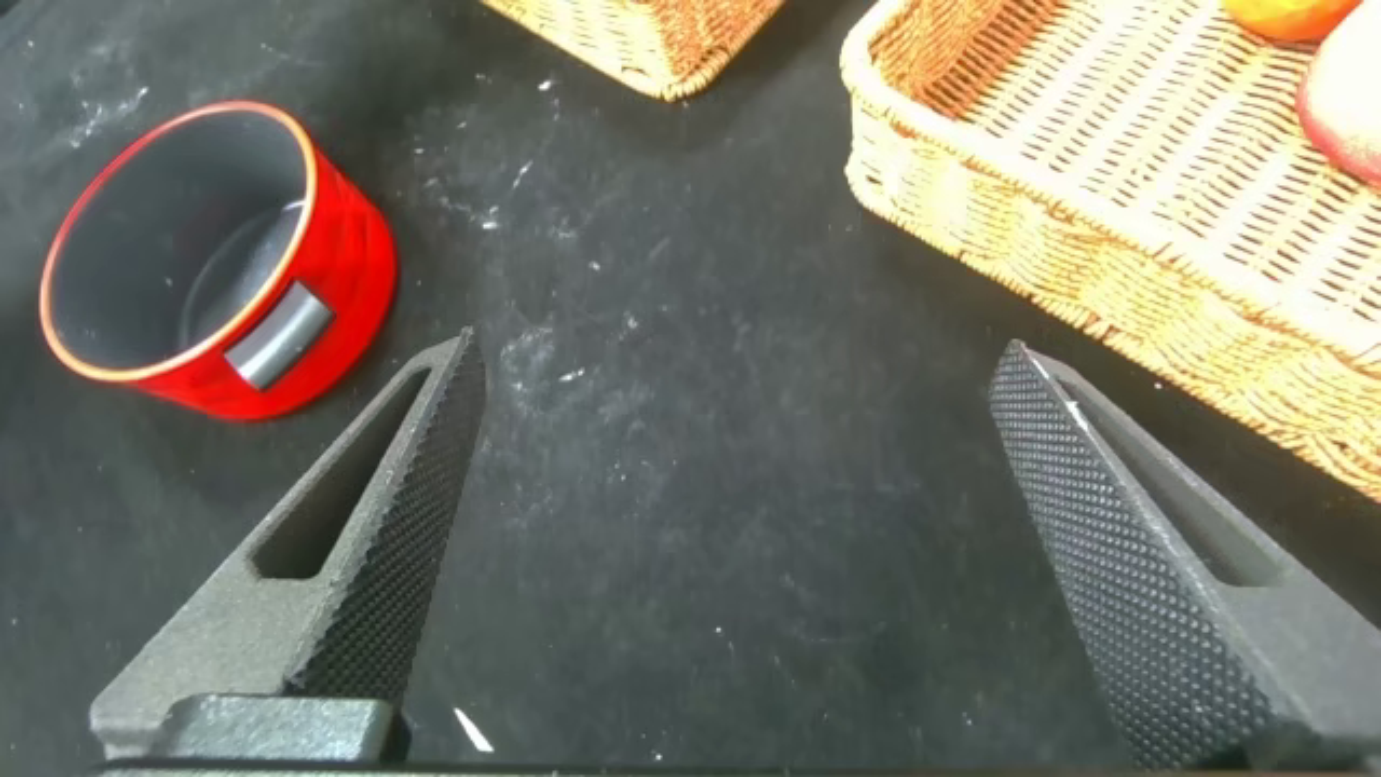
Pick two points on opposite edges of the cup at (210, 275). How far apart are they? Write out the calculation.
Real span ≈ 15.6 cm
Edge pixels: (111, 166), (318, 394)
Span in pixels = √((318 − 111)² + (394 − 166)²) = 308 px
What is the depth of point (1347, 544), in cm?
22.4
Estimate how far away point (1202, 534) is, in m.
0.085
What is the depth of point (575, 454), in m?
0.304
